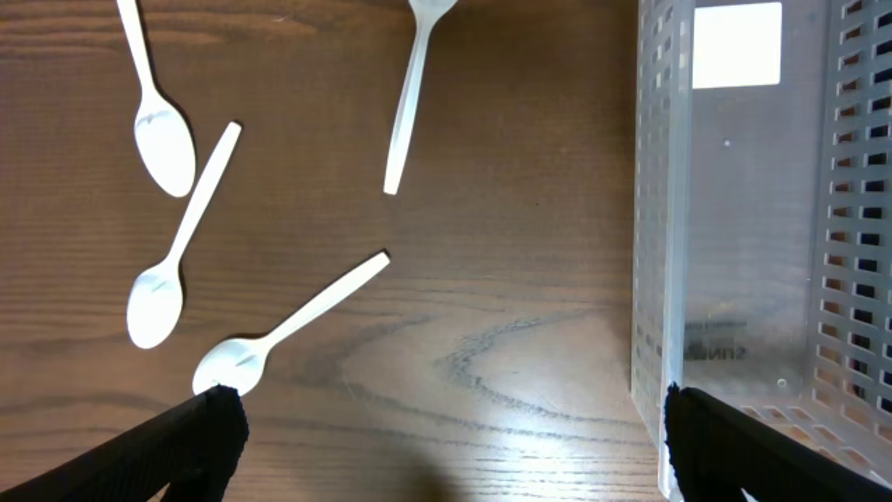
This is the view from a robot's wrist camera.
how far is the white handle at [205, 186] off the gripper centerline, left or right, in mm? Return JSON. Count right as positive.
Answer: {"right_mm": -159}
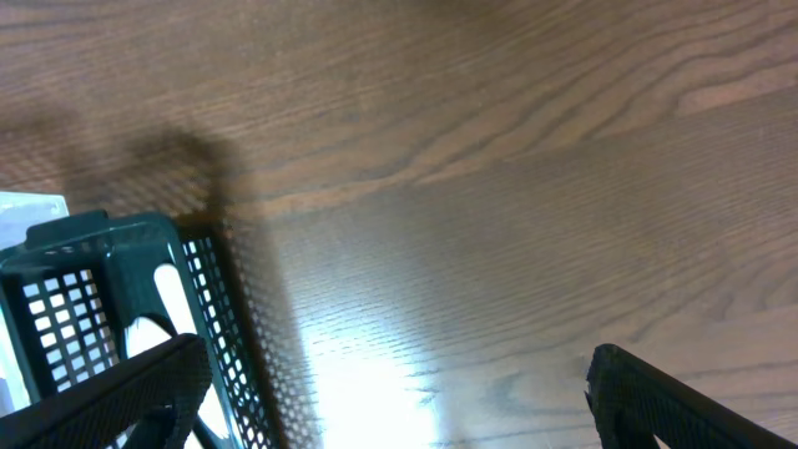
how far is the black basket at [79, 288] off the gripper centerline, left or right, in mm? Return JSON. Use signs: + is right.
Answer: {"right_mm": -250}
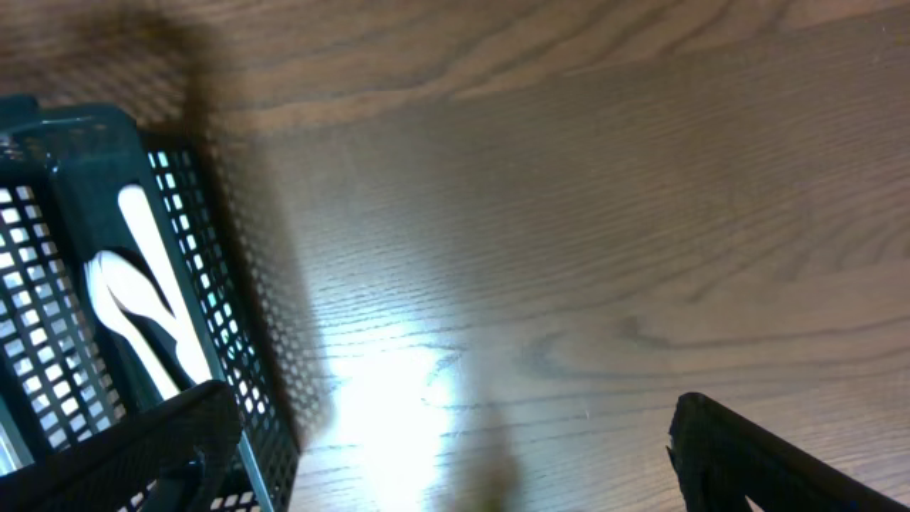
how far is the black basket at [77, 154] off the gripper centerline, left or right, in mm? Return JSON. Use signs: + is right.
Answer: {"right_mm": -243}
